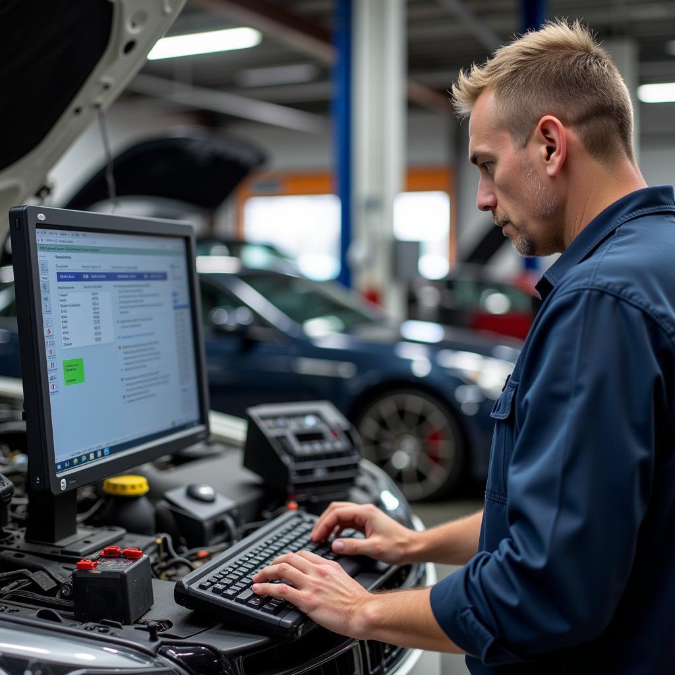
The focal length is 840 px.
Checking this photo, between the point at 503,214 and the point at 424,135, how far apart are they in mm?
16351

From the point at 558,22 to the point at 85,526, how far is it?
129cm

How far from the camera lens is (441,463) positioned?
4.82m

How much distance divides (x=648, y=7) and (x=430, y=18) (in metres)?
2.80

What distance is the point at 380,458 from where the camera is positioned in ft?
16.3

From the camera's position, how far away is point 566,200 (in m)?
1.17

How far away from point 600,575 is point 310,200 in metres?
18.2

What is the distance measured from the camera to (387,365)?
493 cm

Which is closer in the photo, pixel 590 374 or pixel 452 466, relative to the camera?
pixel 590 374

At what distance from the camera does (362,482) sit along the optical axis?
204 cm

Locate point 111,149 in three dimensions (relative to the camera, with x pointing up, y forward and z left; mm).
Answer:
(3534, 15867, 4254)

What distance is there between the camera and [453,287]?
371 inches

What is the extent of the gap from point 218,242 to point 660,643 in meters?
6.16

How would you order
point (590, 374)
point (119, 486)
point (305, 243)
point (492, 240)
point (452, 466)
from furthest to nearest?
point (305, 243)
point (492, 240)
point (452, 466)
point (119, 486)
point (590, 374)

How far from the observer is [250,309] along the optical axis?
5176mm

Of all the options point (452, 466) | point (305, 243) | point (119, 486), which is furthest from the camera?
point (305, 243)

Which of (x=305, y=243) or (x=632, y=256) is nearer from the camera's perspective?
(x=632, y=256)

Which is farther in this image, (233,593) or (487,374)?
(487,374)

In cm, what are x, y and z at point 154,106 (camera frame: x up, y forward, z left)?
(462, 1683, 366)

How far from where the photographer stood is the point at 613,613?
1007 mm

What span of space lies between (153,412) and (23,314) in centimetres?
42

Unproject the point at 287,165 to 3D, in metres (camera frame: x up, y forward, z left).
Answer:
(3.77, 18.42, 1.10)

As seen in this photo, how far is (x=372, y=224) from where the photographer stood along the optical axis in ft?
25.6
